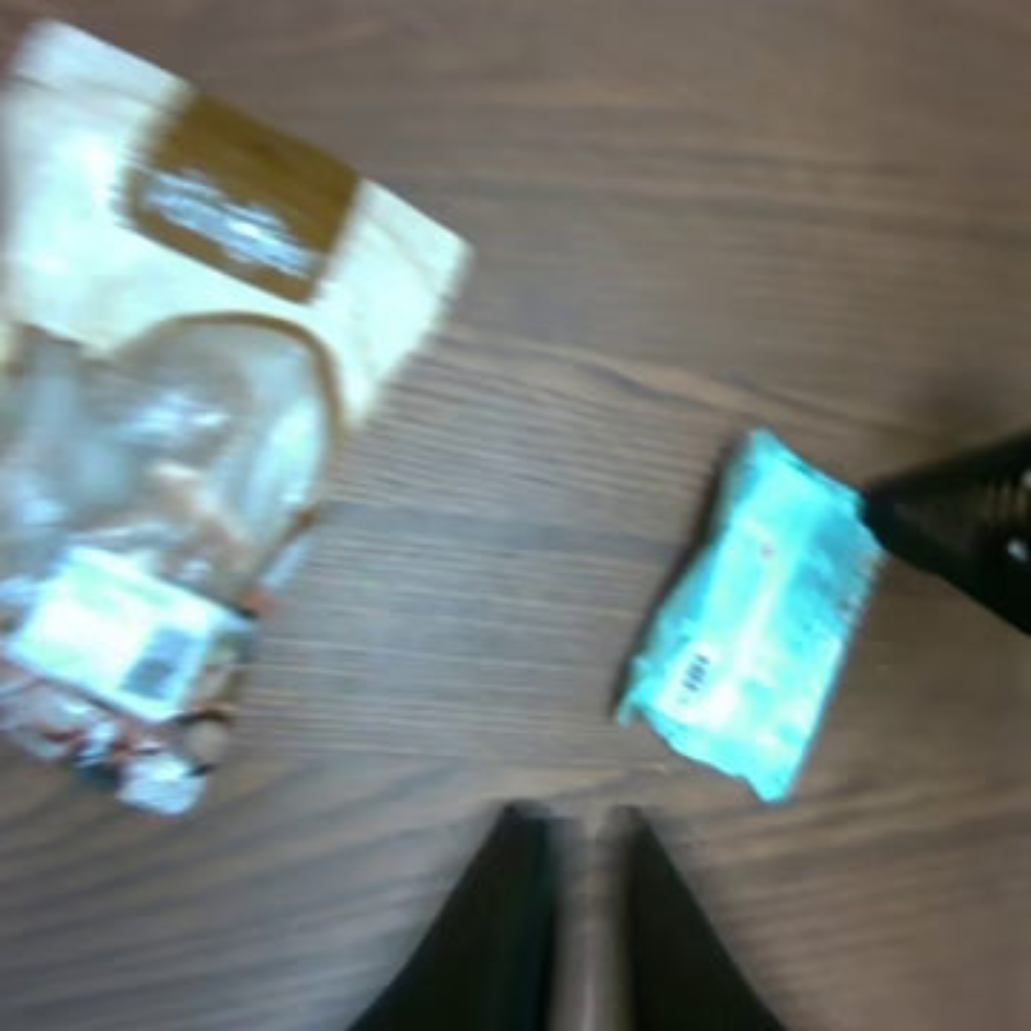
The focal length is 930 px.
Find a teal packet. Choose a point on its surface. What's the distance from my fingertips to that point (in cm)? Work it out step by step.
Where the fingertips would meet: at (567, 847), depth ≈ 9.5 cm
Teal packet: at (734, 668), depth ≈ 35.5 cm
Ahead = object depth − fingertip depth = 35.5 − 9.5 = 26.0 cm
Right of the fingertips ≈ 6.1 cm
Down from the fingertips ≈ 2.4 cm
Distance = √(ahead² + right² + down²) = √(26.0² + 6.1² + 2.4²) = 26.8 cm
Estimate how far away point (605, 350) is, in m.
0.376
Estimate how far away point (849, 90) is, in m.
0.435
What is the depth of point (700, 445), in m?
0.386
